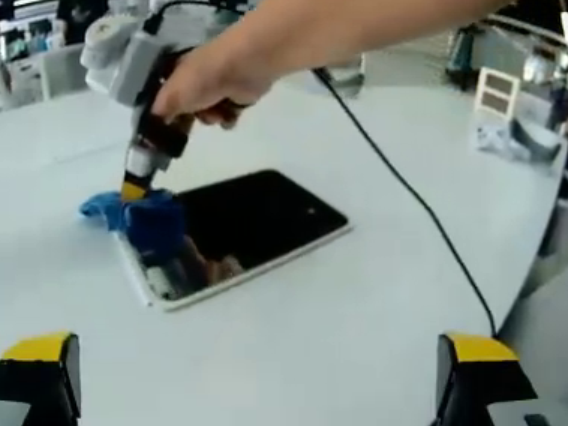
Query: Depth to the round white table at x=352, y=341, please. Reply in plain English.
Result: Seen from the camera, the round white table at x=352, y=341 lies at a depth of 23.7 centimetres.
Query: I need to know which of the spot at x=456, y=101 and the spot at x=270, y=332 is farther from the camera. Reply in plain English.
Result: Comparing the spot at x=270, y=332 and the spot at x=456, y=101, the more distant object is the spot at x=456, y=101.
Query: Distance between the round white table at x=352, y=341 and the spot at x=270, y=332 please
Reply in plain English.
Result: The Euclidean distance from the round white table at x=352, y=341 to the spot at x=270, y=332 measures 6.7 centimetres.
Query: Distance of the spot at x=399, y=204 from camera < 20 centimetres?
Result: no
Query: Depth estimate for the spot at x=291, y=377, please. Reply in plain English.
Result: The spot at x=291, y=377 has a depth from the camera of 20.7 centimetres.
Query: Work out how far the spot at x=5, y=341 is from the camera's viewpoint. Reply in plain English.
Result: In camera coordinates, the spot at x=5, y=341 has a depth of 17.6 centimetres.
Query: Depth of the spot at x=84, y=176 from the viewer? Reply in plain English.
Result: The spot at x=84, y=176 has a depth from the camera of 41.7 centimetres.
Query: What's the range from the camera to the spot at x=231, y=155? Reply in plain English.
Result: The z-distance from the camera to the spot at x=231, y=155 is 50.7 centimetres.
